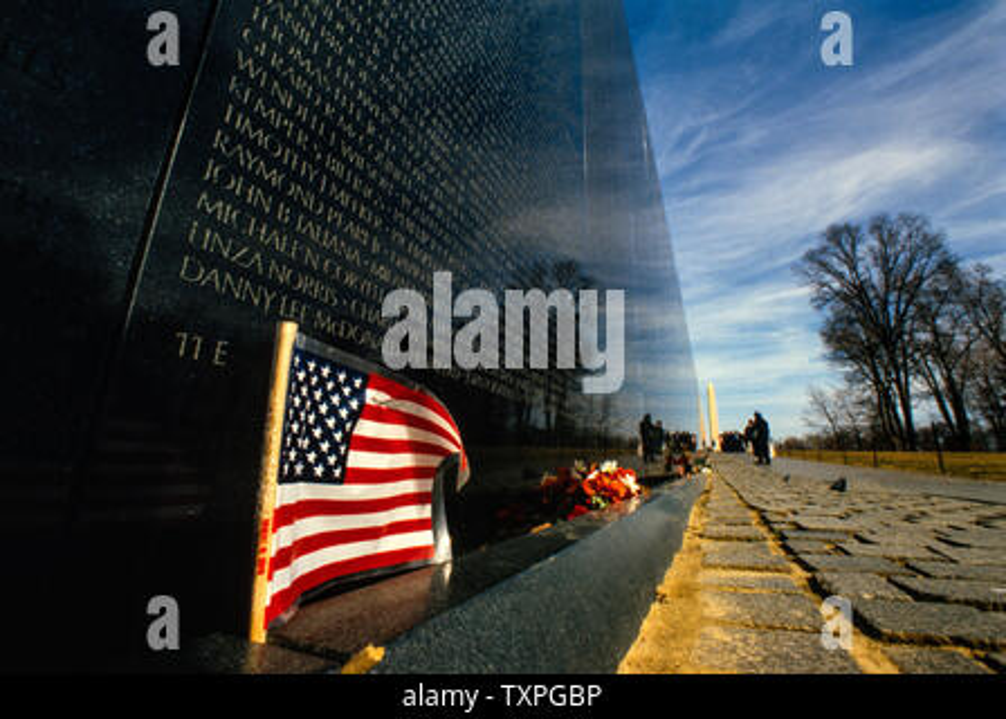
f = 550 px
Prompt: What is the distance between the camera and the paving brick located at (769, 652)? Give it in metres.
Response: 0.345 m, roughly.

